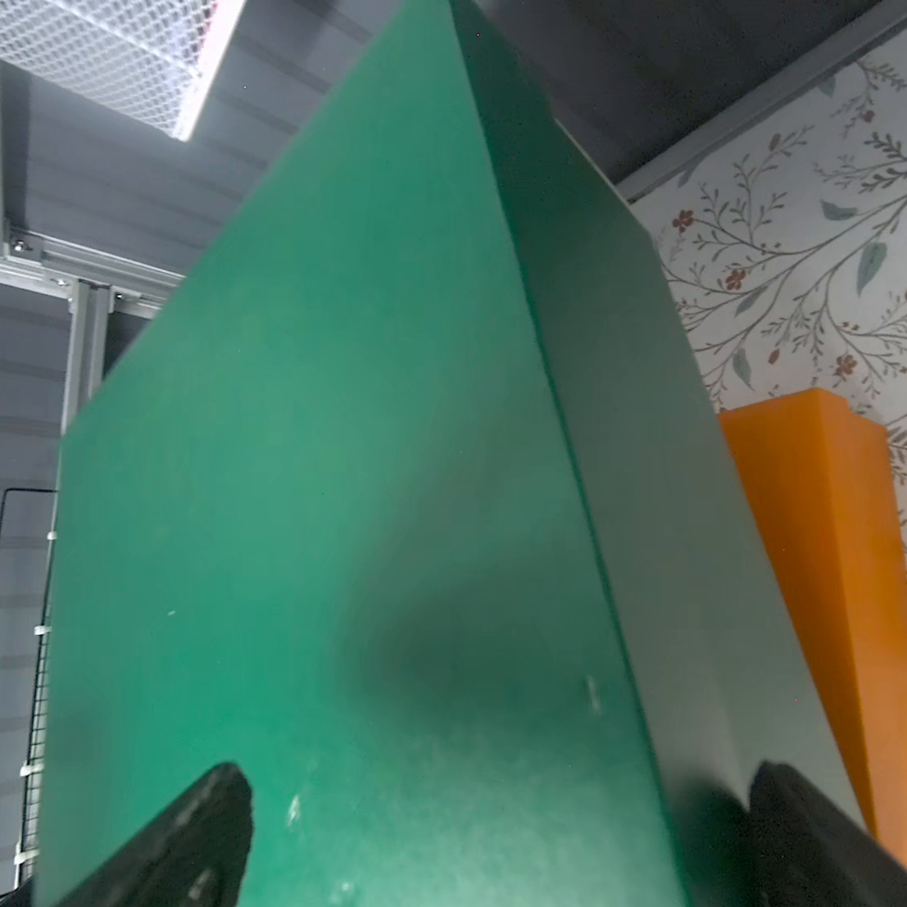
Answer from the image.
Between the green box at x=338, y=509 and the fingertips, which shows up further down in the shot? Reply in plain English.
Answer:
In the shot, the fingertips appear further down.
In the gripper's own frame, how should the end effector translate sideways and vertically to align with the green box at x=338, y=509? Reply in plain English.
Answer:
The sideways and vertical offset from the gripper's axis to the green box at x=338, y=509 is 3.8 centimetres to the left and 2.8 centimetres up.
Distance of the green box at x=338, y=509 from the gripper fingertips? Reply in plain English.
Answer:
I estimate 6.5 centimetres.
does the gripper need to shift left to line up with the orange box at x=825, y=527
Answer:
no
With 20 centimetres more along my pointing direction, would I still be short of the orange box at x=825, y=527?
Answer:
no
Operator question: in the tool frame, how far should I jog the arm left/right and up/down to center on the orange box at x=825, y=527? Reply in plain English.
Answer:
Move the gripper 14.7 centimetres to the right and 4.4 centimetres down.
